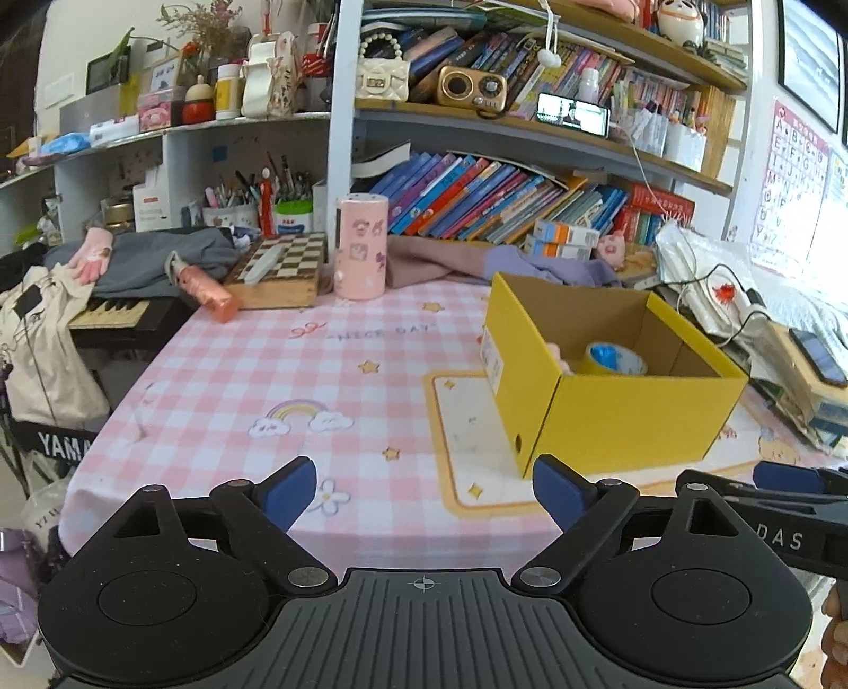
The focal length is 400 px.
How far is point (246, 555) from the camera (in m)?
0.07
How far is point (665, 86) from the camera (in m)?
0.62
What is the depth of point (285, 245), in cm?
67.7
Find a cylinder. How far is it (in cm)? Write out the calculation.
Pixel: (359, 247)
Endpoints: (338, 246), (386, 248)
Apparent size = √((386 − 338)² + (248 − 246)²) = 48 px
Actual size ≈ 7.2 cm
Depth = focal length × actual size ÷ apparent size = 400 × 7.2 ÷ 48 = 60.0 cm
